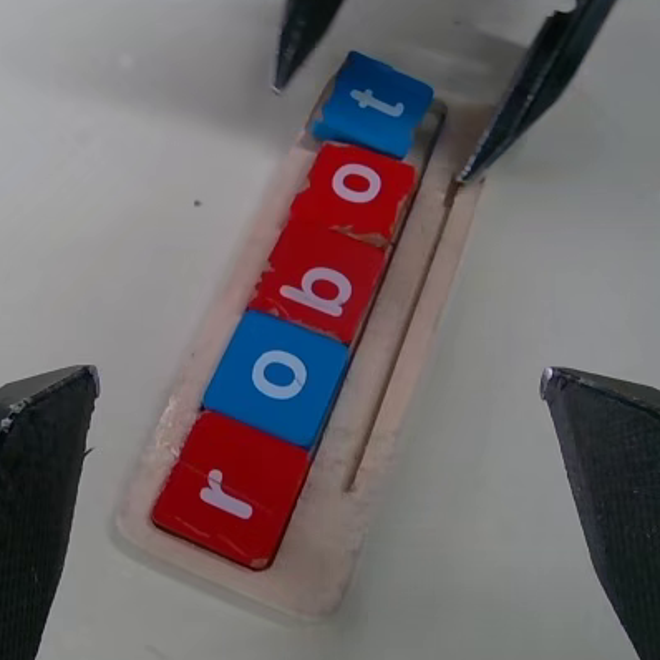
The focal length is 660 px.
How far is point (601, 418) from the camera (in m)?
0.09
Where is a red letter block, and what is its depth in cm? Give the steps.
Location: (355, 194)
Endpoints: (310, 177), (404, 208)
Span in the image = sqrt((404 - 310)^2 + (208 - 177)^2) = 99 px
Real span ≈ 3.0 cm
Depth = focal length * real span / span in the image = 660 * 3.0 / 99 = 20.0 cm
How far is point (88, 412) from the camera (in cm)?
9.9
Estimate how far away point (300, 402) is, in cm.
17.3
